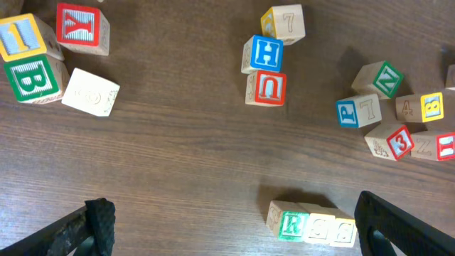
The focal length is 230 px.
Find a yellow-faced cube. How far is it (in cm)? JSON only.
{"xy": [281, 20], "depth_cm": 21.5}
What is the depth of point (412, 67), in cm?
28.8
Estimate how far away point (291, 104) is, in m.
0.255
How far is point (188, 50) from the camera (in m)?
0.229
